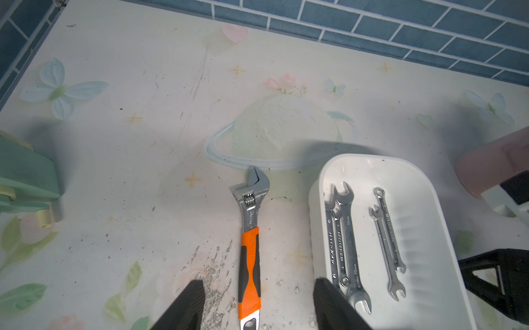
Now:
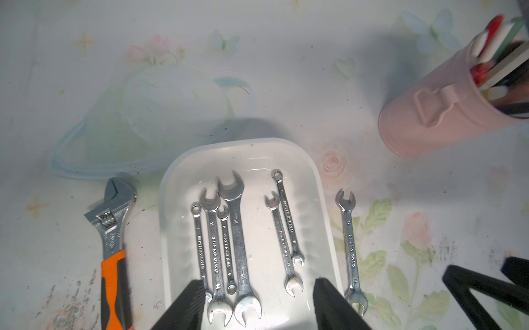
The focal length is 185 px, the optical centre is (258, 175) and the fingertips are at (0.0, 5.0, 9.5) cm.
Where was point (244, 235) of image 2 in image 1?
[354, 236]
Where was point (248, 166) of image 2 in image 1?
[359, 180]
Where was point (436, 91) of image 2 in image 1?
[527, 145]
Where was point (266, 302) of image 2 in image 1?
[373, 301]
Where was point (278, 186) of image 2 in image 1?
[380, 202]
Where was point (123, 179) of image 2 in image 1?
[261, 171]
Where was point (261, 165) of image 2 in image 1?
[367, 181]
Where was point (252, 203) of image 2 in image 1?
[359, 211]
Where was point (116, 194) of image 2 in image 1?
[258, 181]
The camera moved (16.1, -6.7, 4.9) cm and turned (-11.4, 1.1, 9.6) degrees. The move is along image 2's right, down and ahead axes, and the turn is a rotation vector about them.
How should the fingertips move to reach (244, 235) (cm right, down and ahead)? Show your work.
In image 1: (354, 236)
Lens distortion: small
Without the rotation = (354, 236) rotated by (11.4, -1.1, -9.6) degrees = (352, 181)
Shift in x = 352 - 244 = 108 px
Pixels from centre = 352 - 258 = 94 px
Depth = (focal length * move right - pixels from centre * move ahead) / shift = (185 * 16.1 - 94 * 4.9) / 108 = (2978.5 - 460.6) / 108 = 2517.9 / 108 = 23.3 cm
Right of the camera ~ -1.8 cm
Down from the camera ~ 7.1 cm
Offset = (right, down, depth) - fingertips = (-1.8, 7.1, 23.3) - (0.0, 5.0, 9.5) = (-1.8, 2.1, 13.8) cm
Between the fingers? no
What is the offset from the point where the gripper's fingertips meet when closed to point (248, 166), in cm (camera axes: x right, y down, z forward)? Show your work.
In image 1: (359, 180)
Lens distortion: small
Without the rotation = (359, 180) rotated by (11.4, -1.1, -9.6) degrees = (353, 126)
Shift in x = 353 - 248 = 105 px
Pixels from centre = 353 - 258 = 95 px
Depth = (focal length * move right - pixels from centre * move ahead) / shift = (185 * 16.1 - 95 * 4.9) / 105 = (2978.5 - 465.5) / 105 = 2513 / 105 = 23.9 cm
Right of the camera ~ -1.3 cm
Down from the camera ~ -1.0 cm
Offset = (right, down, depth) - fingertips = (-1.3, -1.0, 23.9) - (0.0, 5.0, 9.5) = (-1.3, -6.0, 14.4) cm
Between the fingers? no
